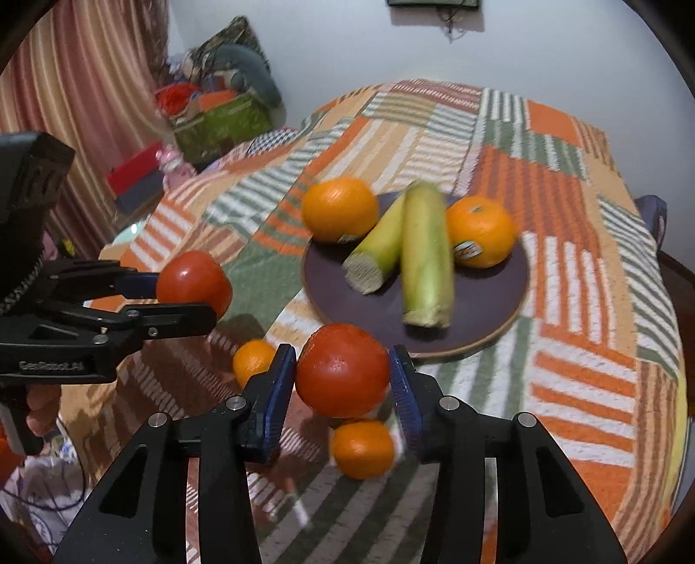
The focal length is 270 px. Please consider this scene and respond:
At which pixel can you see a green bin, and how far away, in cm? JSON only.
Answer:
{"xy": [217, 126], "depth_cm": 111.5}

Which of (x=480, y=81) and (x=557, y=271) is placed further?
(x=480, y=81)

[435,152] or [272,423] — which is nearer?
[272,423]

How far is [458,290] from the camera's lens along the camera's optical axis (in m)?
0.191

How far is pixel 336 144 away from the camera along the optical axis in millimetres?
367

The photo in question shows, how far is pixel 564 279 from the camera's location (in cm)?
17.3

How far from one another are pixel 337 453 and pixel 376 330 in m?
0.086

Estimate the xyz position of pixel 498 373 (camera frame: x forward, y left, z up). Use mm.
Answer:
(140, -99, -53)

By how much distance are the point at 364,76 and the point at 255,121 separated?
675mm

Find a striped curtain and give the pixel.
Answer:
[87,87]

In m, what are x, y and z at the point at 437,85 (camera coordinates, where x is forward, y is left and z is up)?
(0.422, -0.207, 0.429)

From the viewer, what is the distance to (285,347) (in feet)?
0.362

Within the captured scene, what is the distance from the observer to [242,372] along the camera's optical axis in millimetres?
151

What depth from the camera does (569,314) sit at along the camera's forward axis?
0.153 meters

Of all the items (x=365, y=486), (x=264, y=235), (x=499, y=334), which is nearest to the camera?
(x=365, y=486)

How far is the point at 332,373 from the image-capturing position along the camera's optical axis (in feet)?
0.327

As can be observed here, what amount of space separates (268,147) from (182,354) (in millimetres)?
810

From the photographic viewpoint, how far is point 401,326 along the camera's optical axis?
0.179 metres

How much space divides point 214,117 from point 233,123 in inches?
5.00
